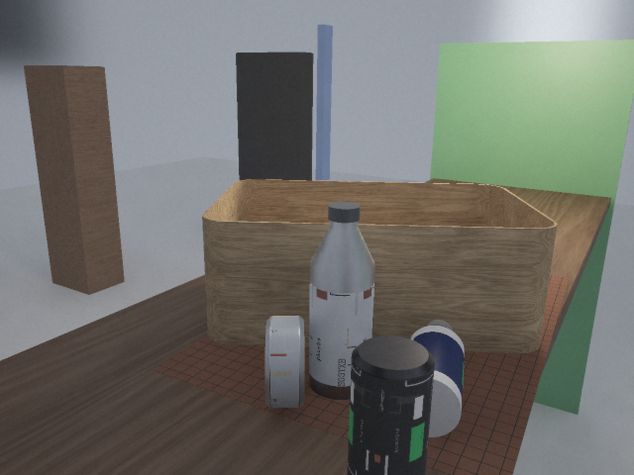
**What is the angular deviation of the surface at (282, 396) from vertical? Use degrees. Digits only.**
18

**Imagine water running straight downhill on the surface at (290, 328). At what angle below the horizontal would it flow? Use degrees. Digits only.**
16

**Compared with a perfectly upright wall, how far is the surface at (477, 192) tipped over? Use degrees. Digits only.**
0

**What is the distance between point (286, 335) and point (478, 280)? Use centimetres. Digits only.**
24.0

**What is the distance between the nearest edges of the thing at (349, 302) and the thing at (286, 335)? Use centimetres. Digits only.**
0.6

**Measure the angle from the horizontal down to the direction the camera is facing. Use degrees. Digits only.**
16

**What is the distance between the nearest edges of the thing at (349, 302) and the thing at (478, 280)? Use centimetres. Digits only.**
4.4

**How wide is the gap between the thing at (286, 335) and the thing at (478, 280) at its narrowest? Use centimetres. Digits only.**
6.6

